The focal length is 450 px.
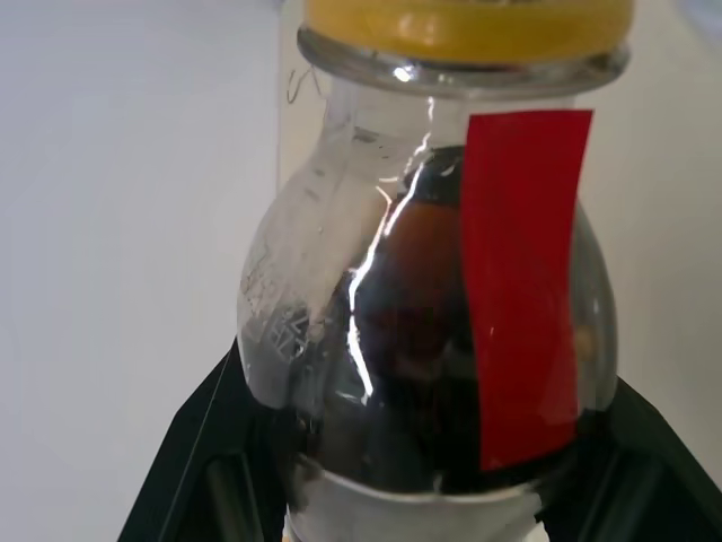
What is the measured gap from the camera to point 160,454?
0.063m

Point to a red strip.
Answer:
(525, 282)

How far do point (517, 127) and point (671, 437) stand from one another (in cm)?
6.5

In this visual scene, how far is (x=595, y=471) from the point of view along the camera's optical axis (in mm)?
64

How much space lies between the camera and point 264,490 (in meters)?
0.065

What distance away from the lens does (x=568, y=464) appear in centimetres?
6.4

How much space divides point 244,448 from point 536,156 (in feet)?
0.205

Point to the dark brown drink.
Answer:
(417, 339)

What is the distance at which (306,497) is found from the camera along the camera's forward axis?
0.068m

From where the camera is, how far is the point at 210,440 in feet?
0.200

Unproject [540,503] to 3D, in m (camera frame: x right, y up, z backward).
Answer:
(0.028, -0.036, -0.068)

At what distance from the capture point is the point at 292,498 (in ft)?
0.229

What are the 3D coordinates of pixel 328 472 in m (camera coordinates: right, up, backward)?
(-0.004, -0.029, -0.063)

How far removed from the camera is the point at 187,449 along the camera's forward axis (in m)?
0.060
